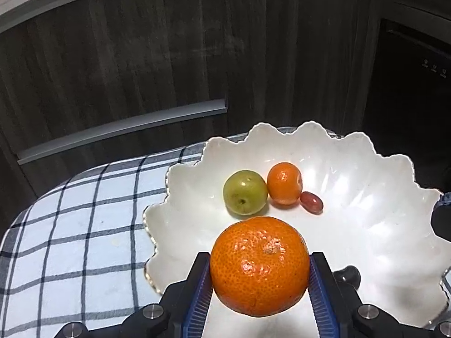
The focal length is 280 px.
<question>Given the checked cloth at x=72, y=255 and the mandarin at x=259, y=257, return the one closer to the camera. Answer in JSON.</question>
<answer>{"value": "mandarin"}</answer>
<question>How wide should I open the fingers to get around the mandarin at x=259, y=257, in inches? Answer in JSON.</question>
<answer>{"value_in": 1.6}</answer>
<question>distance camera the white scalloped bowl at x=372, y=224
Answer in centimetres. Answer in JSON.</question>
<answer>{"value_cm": 29.1}</answer>
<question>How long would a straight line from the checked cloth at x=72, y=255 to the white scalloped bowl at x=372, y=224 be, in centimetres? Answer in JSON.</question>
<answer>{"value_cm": 34.5}</answer>
